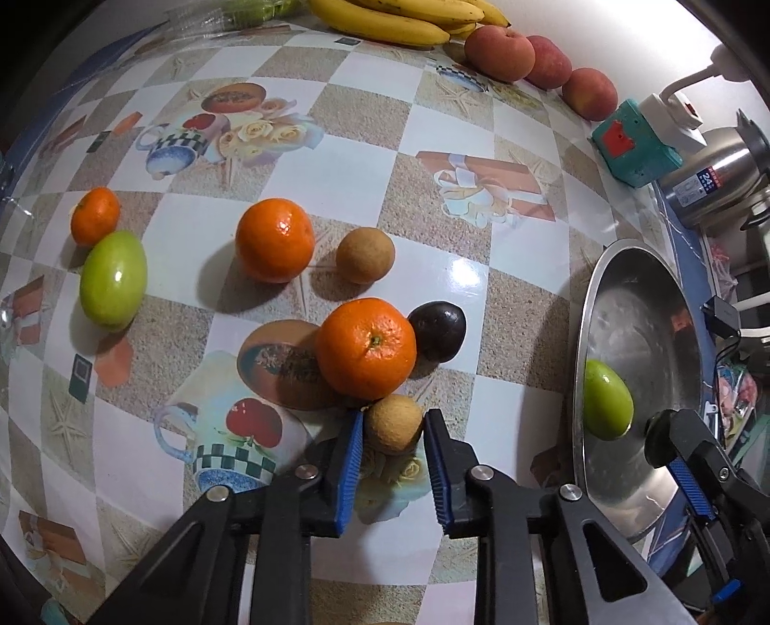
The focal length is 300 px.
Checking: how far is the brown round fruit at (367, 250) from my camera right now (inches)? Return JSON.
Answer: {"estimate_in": 4.8}
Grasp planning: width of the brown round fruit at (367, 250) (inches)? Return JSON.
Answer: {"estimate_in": 1.0}
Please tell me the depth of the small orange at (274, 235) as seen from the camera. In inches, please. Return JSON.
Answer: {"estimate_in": 4.0}
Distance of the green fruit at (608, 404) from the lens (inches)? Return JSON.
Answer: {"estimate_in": 5.1}
